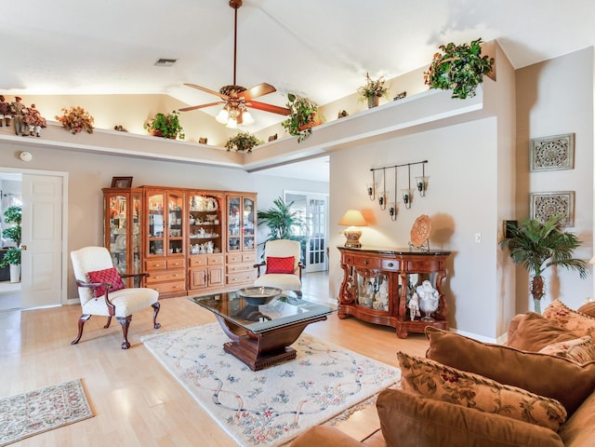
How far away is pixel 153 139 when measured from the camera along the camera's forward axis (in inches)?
216

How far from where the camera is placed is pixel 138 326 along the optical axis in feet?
13.4

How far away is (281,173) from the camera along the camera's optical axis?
24.2 ft

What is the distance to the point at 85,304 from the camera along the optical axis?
3654 millimetres

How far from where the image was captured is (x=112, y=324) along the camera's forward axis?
4160 millimetres

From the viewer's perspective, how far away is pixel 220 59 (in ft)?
15.2

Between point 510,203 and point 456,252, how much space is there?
0.84 meters

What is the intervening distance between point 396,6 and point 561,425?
3.45m

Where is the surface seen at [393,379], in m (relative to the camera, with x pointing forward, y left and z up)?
(2.73, -0.80, -1.30)

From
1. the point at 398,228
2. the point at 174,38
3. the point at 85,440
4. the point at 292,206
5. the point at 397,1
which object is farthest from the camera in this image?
the point at 292,206

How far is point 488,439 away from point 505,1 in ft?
11.2

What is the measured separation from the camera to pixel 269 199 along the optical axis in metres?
7.62

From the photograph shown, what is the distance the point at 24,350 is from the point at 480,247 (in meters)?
4.93

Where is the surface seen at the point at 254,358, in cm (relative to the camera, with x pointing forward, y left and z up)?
(293, 39, -120)

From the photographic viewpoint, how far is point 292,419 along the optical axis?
2.20 m

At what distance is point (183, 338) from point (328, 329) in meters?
1.70

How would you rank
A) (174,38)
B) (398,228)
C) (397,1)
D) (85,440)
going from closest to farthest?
(85,440)
(397,1)
(174,38)
(398,228)

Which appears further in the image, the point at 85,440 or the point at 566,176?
the point at 566,176

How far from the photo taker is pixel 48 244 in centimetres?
511

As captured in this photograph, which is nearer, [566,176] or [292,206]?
[566,176]

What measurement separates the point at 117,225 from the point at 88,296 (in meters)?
2.00

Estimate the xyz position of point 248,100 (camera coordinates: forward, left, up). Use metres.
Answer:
(3.21, 0.48, 1.21)
